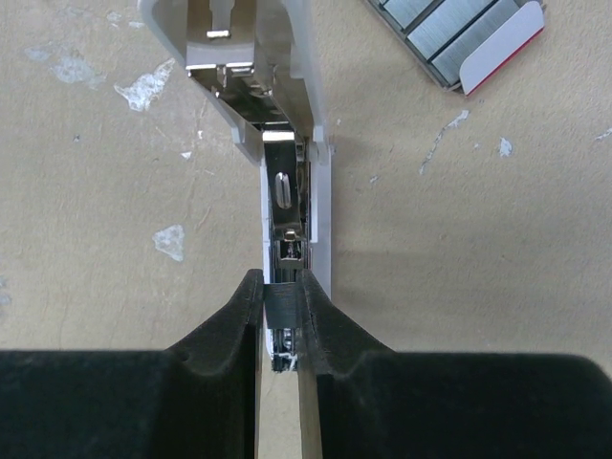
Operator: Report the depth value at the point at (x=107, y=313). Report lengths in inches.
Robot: Estimated at 8.1 inches.
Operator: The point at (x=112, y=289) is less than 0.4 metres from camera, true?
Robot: yes
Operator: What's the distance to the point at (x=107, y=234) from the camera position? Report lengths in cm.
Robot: It's roughly 19.7 centimetres from the lens.
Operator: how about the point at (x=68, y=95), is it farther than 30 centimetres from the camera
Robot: no
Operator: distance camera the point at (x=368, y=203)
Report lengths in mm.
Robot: It's roughly 182 millimetres from the lens.
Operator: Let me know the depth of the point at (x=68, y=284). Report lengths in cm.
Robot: 20.5 centimetres.
